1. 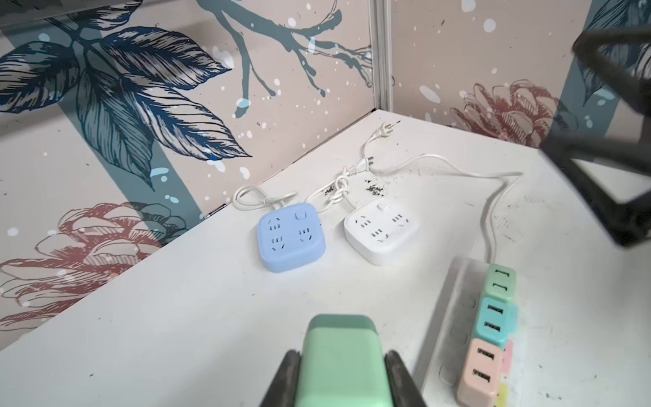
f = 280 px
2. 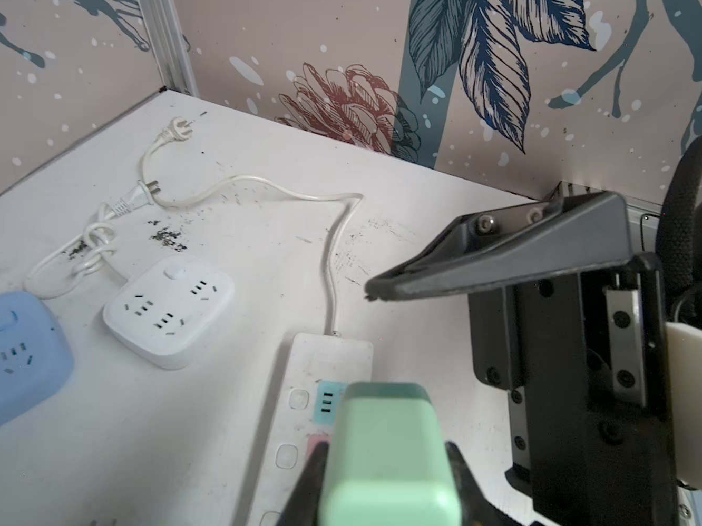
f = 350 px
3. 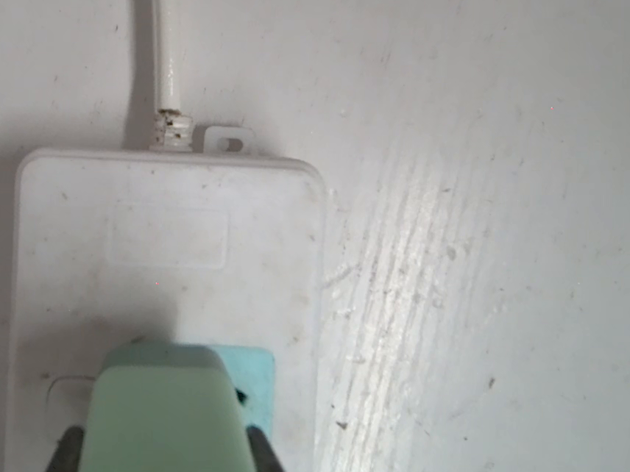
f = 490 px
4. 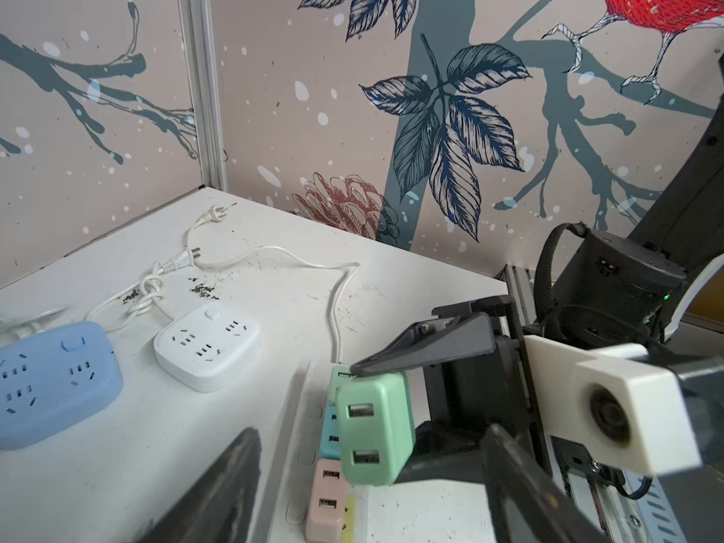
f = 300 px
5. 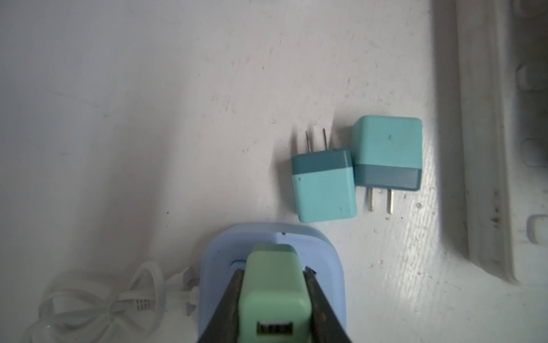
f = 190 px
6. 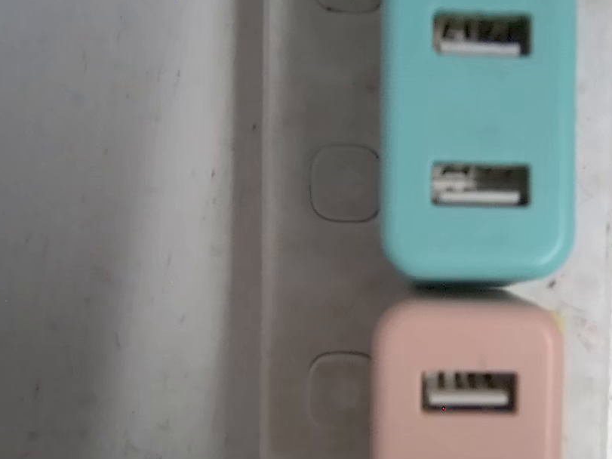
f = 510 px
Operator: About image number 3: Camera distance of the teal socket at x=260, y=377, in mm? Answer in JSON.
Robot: {"result_mm": 129}
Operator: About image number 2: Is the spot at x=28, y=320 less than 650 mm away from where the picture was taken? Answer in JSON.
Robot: {"result": true}
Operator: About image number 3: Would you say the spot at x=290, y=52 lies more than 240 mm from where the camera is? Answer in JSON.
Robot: {"result": false}
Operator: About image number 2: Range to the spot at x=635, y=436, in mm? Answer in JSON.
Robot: {"result_mm": 107}
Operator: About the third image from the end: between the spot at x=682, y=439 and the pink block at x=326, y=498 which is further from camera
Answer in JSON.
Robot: {"result": "pink block at x=326, y=498"}
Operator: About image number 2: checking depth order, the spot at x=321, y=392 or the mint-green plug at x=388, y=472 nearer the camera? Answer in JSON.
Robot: {"result": "mint-green plug at x=388, y=472"}
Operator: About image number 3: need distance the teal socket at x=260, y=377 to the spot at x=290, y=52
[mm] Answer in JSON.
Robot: {"result_mm": 87}
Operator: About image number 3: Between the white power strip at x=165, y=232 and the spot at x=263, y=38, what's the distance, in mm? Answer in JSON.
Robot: {"result_mm": 66}
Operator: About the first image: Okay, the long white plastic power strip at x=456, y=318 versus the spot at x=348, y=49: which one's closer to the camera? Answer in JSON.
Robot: {"result": "long white plastic power strip at x=456, y=318"}
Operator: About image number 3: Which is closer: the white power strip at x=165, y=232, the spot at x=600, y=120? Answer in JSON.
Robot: {"result": "white power strip at x=165, y=232"}
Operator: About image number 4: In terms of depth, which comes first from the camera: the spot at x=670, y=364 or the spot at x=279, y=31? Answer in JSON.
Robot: {"result": "spot at x=670, y=364"}
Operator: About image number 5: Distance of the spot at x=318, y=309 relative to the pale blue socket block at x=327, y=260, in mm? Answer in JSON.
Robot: {"result_mm": 48}
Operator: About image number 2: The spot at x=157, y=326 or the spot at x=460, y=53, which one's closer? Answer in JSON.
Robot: {"result": "spot at x=157, y=326"}
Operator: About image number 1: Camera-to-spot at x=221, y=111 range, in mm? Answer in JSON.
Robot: {"result_mm": 551}
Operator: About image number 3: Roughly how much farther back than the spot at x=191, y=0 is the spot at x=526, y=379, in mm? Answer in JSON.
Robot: {"result_mm": 46}
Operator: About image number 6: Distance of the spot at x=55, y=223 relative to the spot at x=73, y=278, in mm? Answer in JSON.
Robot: {"result_mm": 14}
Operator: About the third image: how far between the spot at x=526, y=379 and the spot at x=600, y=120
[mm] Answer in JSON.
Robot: {"result_mm": 77}
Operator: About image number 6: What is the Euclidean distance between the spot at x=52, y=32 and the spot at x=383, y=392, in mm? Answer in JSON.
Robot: {"result_mm": 137}
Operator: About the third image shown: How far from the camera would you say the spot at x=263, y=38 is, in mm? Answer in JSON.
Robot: {"result_mm": 147}
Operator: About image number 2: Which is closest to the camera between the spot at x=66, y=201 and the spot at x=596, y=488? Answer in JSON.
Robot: {"result": "spot at x=596, y=488"}
